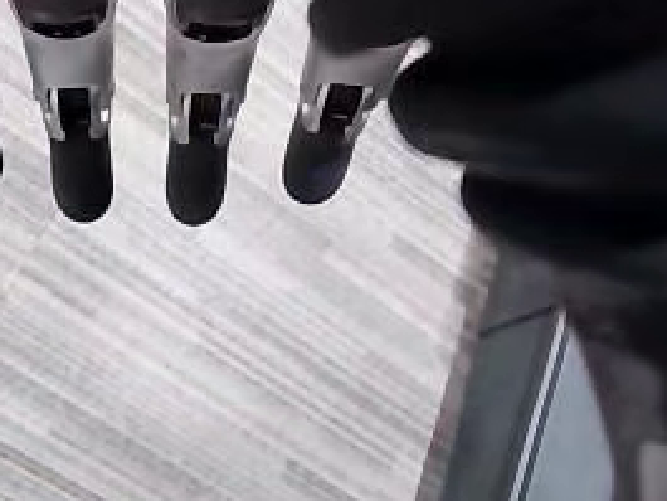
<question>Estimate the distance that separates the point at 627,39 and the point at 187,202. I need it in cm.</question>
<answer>14 cm</answer>
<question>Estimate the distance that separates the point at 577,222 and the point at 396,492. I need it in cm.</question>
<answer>74 cm</answer>
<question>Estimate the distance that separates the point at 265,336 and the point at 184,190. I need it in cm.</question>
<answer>57 cm</answer>
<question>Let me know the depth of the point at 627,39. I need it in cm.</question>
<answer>6 cm</answer>
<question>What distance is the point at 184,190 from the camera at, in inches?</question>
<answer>7 in</answer>
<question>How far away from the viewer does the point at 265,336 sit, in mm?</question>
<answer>748 mm</answer>
